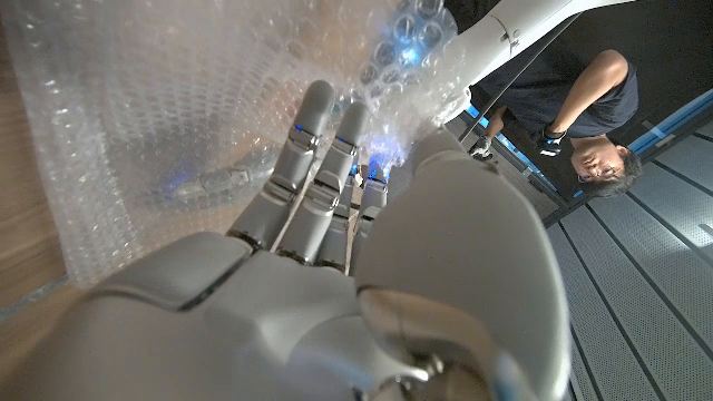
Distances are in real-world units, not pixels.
[INFO] spatial distance point x=93, y=265 to point x=79, y=240: 6 cm
[INFO] nearest to cam (point x=80, y=57|point x=107, y=139): Point x=80, y=57
[INFO] point x=75, y=72 range from camera: 17 cm
